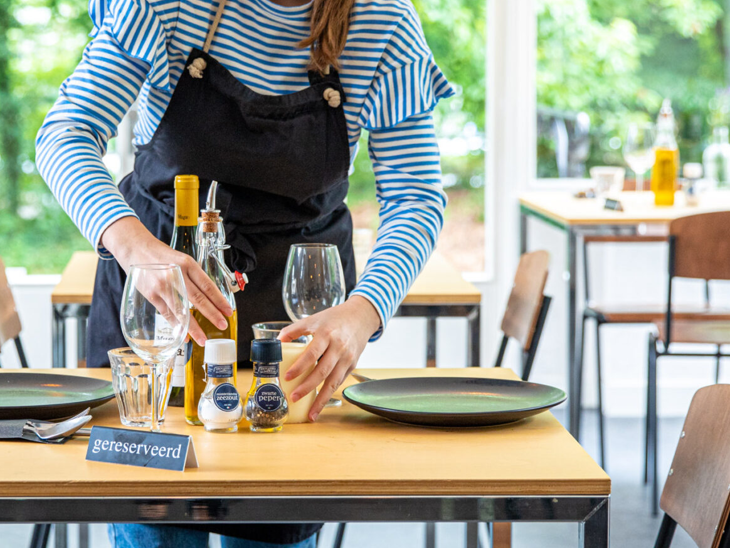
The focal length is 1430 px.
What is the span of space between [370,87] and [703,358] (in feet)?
10.6

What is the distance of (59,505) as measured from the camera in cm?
139

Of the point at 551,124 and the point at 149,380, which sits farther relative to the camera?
the point at 551,124

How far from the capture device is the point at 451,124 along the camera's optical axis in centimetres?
517

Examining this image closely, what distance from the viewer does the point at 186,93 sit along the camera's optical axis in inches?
73.0

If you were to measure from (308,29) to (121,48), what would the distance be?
24 centimetres

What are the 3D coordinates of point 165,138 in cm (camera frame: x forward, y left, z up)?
(188, 26, 18)

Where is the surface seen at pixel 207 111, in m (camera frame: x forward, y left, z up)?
(1.85, 0.20, 0.21)

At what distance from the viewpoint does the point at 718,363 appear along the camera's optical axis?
457 centimetres

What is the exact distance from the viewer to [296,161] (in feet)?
6.11

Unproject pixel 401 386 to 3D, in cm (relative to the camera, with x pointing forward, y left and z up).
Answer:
(183, -4, -14)

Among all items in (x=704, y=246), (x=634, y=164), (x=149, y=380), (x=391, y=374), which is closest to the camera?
(x=149, y=380)

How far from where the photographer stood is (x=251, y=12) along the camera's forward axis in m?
1.85

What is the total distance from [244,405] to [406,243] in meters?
0.33

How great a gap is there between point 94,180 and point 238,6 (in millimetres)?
309

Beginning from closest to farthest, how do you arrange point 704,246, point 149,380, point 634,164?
point 149,380
point 704,246
point 634,164

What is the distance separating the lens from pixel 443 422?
1.66m

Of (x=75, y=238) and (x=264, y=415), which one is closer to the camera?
(x=264, y=415)

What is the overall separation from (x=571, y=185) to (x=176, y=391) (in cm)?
350

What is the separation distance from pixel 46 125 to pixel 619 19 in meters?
3.59

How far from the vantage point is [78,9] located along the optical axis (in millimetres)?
4965

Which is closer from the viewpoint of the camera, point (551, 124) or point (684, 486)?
point (684, 486)

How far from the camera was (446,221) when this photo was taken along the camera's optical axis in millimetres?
5052
